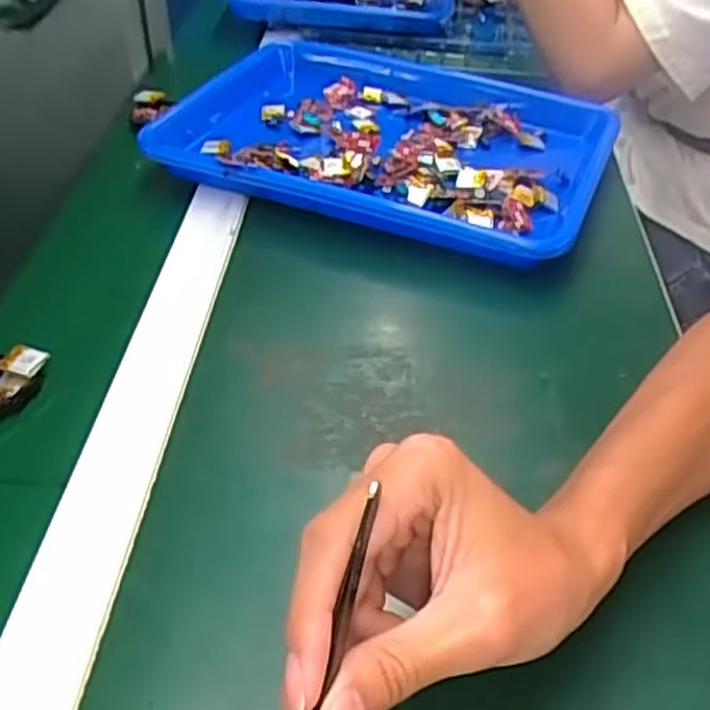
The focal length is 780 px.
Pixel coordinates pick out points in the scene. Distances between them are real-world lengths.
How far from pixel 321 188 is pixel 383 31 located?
35.9 cm

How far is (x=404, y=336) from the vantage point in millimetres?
485

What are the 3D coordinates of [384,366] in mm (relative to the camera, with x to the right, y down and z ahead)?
(17, 7, 463)

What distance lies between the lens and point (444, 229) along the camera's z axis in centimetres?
53.1

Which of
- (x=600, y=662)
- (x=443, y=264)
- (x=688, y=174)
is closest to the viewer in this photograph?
(x=600, y=662)

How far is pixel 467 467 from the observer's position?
268mm

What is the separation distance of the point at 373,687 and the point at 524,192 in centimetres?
43.2

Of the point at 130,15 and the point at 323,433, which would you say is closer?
the point at 323,433

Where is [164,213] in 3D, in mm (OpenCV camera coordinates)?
(-155, -114, 648)

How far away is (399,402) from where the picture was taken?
44.1 cm

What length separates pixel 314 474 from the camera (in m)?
0.400

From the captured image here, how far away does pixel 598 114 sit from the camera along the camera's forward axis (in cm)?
66.3

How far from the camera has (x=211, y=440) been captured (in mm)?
411

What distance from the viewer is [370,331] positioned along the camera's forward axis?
1.609 ft

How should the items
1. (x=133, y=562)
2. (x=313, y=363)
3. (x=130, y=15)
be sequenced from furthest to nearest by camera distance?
(x=130, y=15) → (x=313, y=363) → (x=133, y=562)

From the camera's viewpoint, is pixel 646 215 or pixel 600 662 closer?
pixel 600 662

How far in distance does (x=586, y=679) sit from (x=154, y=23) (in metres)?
1.743

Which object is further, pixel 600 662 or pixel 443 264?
pixel 443 264

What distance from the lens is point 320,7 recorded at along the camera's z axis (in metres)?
0.817

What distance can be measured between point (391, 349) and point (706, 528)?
20.1 centimetres

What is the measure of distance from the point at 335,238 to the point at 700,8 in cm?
38.2

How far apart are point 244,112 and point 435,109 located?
0.533 ft

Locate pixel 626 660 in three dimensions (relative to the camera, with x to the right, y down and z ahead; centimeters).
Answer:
(11.6, 13.0, 32.5)
